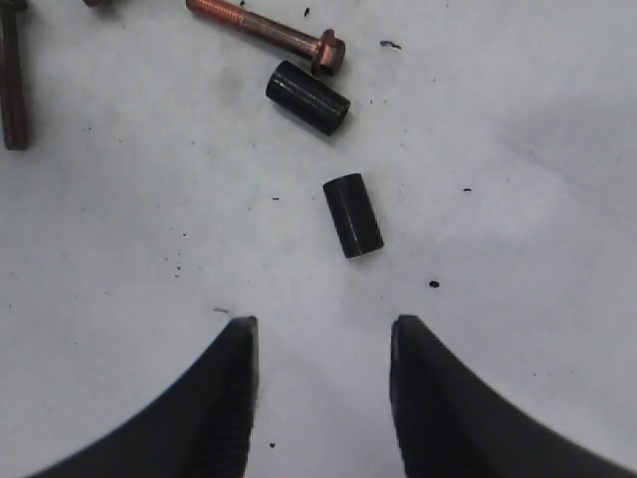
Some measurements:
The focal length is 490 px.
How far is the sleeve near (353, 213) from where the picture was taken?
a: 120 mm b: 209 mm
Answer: b: 209 mm
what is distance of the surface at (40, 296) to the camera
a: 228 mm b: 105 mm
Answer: a: 228 mm
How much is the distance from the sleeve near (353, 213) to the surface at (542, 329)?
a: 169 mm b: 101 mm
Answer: b: 101 mm
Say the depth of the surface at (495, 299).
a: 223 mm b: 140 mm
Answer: a: 223 mm
